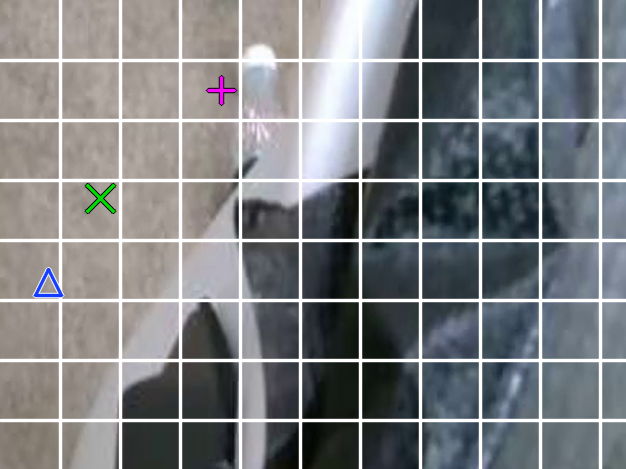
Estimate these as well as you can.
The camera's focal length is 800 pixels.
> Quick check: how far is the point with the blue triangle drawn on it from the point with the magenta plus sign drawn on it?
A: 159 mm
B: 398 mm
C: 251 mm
C
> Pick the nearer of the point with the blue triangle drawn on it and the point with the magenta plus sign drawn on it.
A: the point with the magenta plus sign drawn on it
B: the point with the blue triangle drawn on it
B
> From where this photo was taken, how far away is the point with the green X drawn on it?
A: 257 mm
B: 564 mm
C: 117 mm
B
